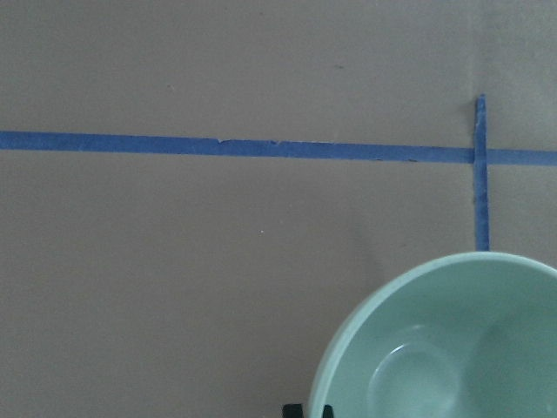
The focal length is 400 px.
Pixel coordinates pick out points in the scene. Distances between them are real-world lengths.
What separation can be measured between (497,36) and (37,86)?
28.1cm

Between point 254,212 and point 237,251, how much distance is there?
2.4 cm

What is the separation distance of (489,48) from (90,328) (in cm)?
29.4

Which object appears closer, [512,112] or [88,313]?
[88,313]

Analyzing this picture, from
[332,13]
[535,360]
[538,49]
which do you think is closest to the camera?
[535,360]

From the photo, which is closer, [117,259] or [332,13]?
[117,259]

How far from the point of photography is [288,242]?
0.233 metres

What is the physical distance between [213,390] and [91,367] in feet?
0.213

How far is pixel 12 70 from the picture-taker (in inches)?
8.42

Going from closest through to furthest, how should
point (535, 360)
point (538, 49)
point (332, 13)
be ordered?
point (535, 360)
point (332, 13)
point (538, 49)

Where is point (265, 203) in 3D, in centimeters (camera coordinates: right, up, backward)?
(-0.8, 0.5, -23.2)

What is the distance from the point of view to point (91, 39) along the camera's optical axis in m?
0.222

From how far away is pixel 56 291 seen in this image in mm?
210

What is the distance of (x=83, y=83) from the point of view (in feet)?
0.721

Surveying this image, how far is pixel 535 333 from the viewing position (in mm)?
196

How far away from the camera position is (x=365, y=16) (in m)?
0.250

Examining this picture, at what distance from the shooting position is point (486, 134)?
0.259 meters

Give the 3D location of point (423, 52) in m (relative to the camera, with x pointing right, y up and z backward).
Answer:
(0.091, 0.100, -0.255)

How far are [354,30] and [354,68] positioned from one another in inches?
0.93

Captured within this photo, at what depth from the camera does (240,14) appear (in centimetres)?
23.7

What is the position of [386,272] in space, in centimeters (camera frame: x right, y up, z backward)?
(6.4, -3.6, -24.1)

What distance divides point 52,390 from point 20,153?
12.4 centimetres
